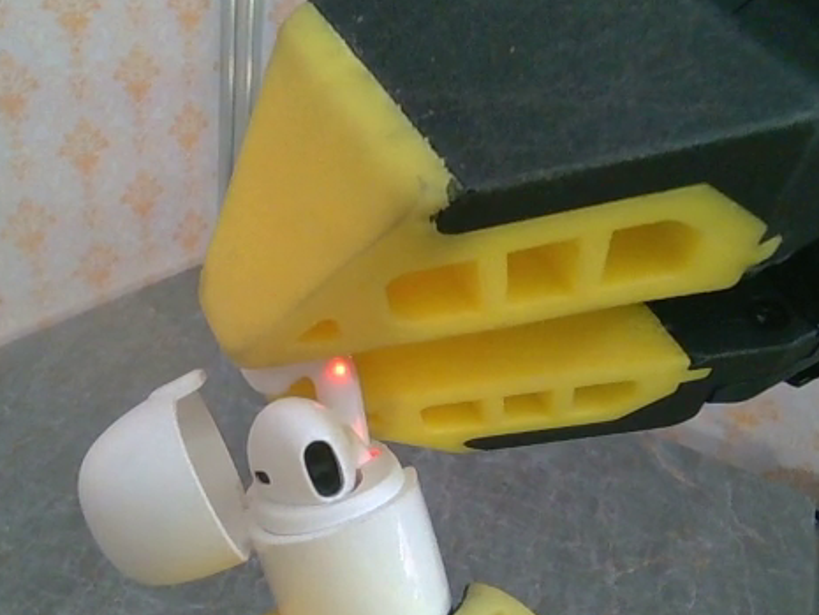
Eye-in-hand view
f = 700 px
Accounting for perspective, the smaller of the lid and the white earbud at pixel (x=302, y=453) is the white earbud.
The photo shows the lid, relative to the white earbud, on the left.
